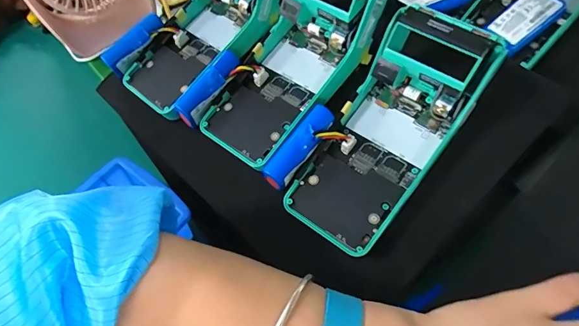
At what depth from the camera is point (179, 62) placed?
37.3 cm

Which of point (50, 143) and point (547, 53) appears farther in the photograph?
point (50, 143)

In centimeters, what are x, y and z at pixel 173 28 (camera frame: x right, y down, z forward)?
(-11.1, -12.7, 36.8)

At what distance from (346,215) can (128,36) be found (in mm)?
264

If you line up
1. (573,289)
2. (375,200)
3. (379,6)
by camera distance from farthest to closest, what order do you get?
(379,6) > (375,200) > (573,289)

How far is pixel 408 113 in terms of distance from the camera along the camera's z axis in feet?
0.996

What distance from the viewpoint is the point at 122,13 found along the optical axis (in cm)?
48.6

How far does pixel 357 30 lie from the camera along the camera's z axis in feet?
1.015

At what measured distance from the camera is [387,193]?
27.8cm

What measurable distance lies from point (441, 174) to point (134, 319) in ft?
0.752

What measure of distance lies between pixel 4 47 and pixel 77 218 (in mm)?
462

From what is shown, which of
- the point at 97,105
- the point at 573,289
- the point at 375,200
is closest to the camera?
the point at 573,289

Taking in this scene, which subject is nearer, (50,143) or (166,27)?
(166,27)

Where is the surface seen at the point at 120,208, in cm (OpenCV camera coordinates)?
(-9.1, 2.5, 20.1)

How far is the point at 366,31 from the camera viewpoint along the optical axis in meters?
0.313

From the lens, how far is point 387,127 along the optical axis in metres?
0.301

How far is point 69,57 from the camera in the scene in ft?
1.590

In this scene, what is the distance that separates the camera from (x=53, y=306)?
0.162 meters

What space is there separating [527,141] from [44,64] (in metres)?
0.539

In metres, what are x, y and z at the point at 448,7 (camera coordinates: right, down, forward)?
(0.152, -0.149, 0.385)

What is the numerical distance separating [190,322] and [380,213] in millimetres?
153

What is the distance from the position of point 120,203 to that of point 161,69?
20.7 centimetres
